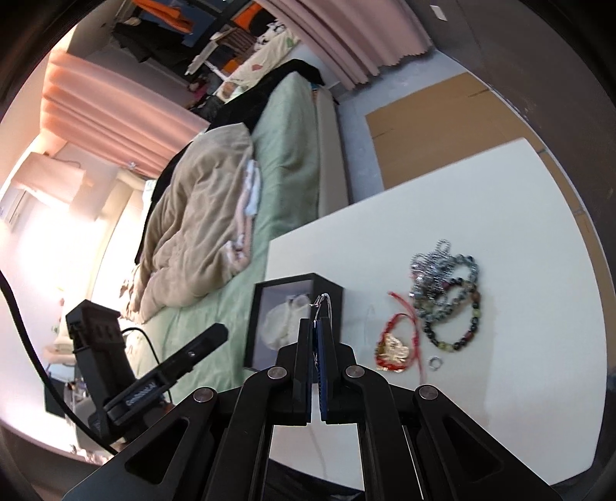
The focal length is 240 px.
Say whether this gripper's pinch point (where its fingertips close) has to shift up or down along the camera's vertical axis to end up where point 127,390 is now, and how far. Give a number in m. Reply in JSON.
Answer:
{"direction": "down", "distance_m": 0.057}

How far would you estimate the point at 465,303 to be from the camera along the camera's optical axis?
0.615 ft

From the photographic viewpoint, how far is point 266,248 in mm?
460

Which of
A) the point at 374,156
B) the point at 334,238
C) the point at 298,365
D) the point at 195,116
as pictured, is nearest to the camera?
the point at 298,365

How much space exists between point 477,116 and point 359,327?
1.010m

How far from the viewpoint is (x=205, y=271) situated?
1.575ft

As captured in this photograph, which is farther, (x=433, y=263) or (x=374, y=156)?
(x=374, y=156)

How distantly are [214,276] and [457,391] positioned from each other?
47.6 centimetres

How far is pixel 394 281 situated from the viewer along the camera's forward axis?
24.9 cm

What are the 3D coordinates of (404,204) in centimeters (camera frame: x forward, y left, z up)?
(27.3, -11.5, 7.5)

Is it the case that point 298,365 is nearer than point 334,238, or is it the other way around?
point 298,365

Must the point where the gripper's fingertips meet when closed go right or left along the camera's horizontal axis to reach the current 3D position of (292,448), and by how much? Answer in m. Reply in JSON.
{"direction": "left", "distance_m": 0.027}

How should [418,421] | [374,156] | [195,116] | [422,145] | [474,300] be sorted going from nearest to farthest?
[418,421]
[474,300]
[422,145]
[374,156]
[195,116]

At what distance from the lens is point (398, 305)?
23.7 centimetres

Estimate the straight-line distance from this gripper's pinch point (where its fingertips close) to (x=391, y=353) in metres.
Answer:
0.133

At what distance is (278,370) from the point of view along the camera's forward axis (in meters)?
0.080

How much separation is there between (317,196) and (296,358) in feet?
2.070

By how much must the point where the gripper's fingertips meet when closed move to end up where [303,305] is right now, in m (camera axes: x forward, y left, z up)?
(0.150, 0.010, -0.012)

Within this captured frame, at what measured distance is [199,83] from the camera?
5.705 feet

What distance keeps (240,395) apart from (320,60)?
1.662 metres

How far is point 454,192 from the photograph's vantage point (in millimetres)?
228

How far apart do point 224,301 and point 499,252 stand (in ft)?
1.599

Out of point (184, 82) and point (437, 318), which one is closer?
point (437, 318)

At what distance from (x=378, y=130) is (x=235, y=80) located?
111.5 cm

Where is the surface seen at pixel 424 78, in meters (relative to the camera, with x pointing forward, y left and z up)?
(0.912, -0.635, 1.046)

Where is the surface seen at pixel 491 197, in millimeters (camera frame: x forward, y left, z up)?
(193, -193, 73)

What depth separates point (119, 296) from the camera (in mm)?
1375
